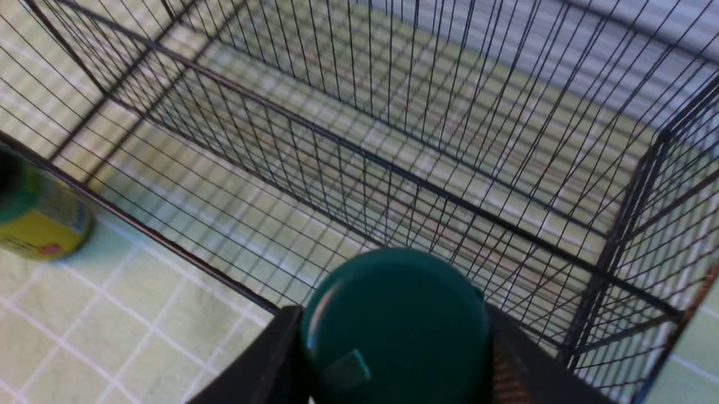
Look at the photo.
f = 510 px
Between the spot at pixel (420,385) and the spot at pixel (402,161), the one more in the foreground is the spot at pixel (420,385).
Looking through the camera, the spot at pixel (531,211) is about 0.363 m away.
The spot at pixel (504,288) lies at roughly 0.342 m from the camera.
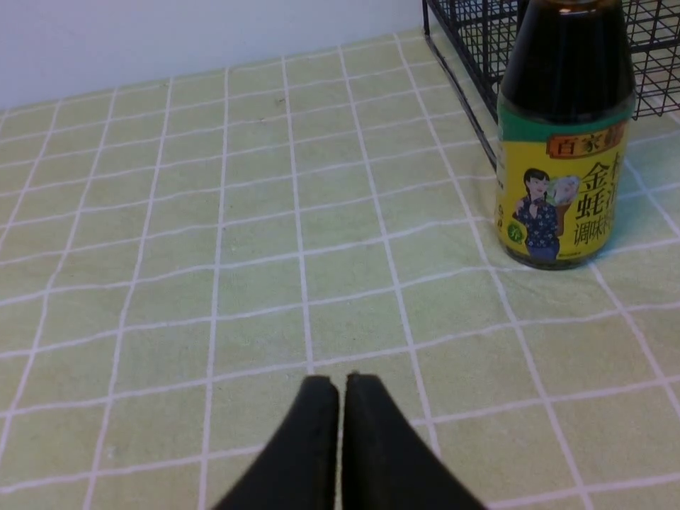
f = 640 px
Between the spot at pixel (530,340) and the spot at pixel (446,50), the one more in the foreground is the spot at pixel (530,340).
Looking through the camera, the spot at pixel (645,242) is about 0.326 m away.
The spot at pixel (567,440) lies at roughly 0.252 m from the camera.
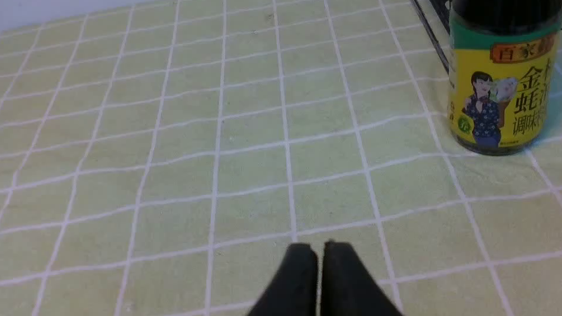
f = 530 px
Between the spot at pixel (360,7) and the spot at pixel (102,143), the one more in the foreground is the spot at pixel (102,143).
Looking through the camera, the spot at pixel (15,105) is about 0.452 m away.
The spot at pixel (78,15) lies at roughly 0.561 m from the camera.
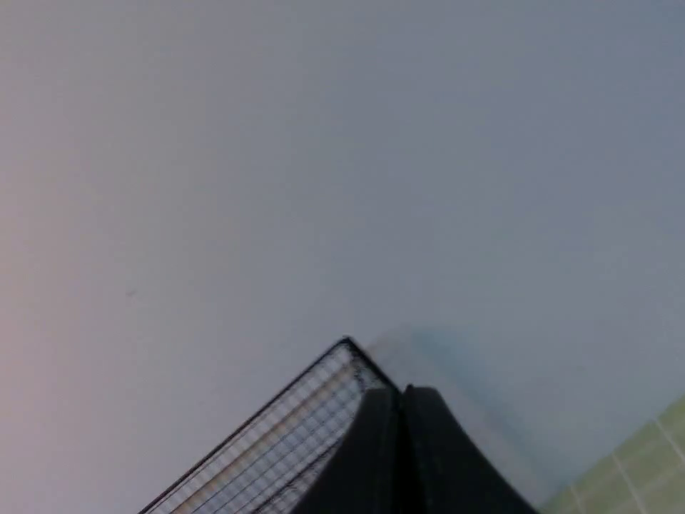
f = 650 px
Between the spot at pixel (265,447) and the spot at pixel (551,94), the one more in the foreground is the spot at pixel (551,94).
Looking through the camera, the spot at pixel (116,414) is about 0.561 m away.
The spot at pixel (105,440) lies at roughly 0.568 m from the camera.
